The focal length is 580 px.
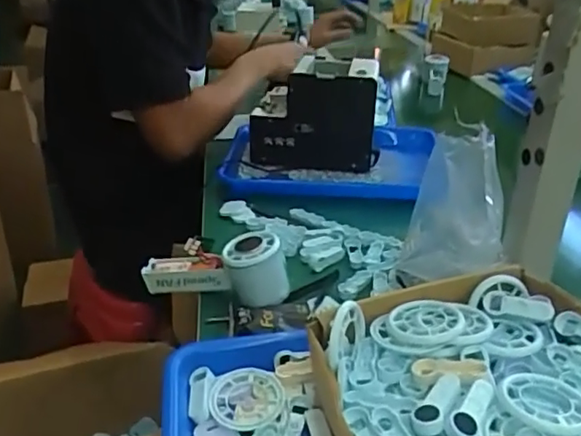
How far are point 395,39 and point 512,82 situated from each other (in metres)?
0.435

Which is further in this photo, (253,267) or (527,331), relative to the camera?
(253,267)

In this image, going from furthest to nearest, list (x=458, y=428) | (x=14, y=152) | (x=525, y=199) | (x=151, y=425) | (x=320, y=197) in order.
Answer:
(x=14, y=152) > (x=151, y=425) > (x=320, y=197) > (x=525, y=199) > (x=458, y=428)

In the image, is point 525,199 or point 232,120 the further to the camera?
point 232,120

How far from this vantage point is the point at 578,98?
449 millimetres

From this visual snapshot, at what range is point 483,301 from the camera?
1.442 ft

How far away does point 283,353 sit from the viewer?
48.1 centimetres

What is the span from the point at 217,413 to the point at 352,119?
48.4 cm

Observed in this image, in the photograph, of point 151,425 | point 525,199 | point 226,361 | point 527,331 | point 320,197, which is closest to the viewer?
point 527,331

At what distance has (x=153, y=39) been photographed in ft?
2.698

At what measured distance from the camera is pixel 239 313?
509mm

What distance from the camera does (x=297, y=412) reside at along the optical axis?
44.2 centimetres

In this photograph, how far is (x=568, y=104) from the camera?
0.452 metres

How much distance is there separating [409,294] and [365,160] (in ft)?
1.305

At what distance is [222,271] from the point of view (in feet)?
1.826

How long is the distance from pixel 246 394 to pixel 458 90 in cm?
110.7

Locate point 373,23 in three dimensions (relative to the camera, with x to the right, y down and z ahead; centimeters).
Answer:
(22.8, -53.3, 157.2)

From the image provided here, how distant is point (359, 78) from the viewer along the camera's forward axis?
2.563 feet

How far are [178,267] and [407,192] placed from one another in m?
0.321

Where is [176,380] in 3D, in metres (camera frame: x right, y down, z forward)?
(-0.090, 0.129, 0.459)

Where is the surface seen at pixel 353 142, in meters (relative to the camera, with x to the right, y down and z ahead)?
(0.088, -0.106, 0.806)

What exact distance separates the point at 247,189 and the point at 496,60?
0.851m

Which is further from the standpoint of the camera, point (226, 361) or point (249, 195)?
point (249, 195)
